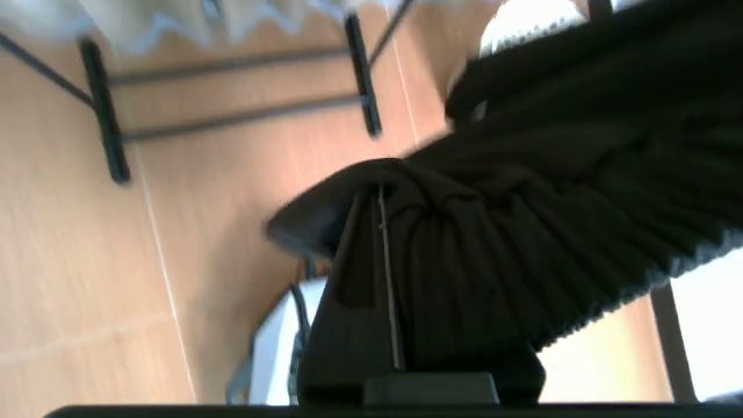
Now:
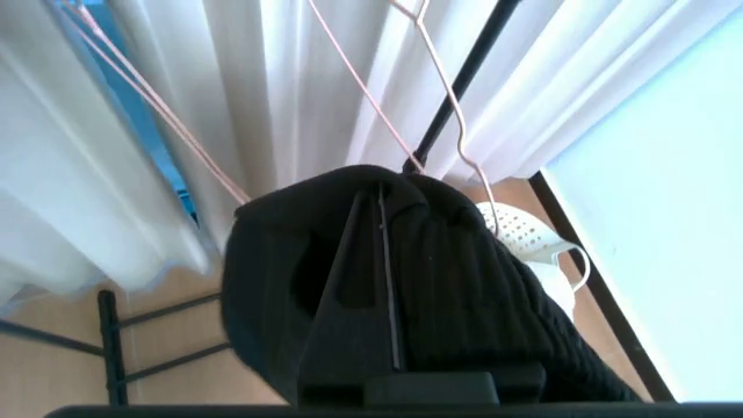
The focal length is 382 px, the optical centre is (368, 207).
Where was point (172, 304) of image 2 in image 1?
[167, 70]
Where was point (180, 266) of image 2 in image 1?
[175, 28]
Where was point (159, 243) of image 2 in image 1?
out of view
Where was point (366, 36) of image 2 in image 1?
out of view
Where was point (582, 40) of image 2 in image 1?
out of view
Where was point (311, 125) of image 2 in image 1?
out of view
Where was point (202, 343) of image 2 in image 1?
[201, 116]
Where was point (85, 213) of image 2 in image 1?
out of view
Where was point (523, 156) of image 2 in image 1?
out of view
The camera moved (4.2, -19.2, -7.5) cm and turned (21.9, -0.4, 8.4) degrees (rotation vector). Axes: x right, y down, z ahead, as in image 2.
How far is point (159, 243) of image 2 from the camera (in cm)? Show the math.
In image 1: out of view, so can't triangulate
Depth by eye ≈ 109.9 cm
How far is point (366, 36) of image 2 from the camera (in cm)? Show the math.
In image 1: out of view, so can't triangulate
Depth by eye ≈ 64.8 cm
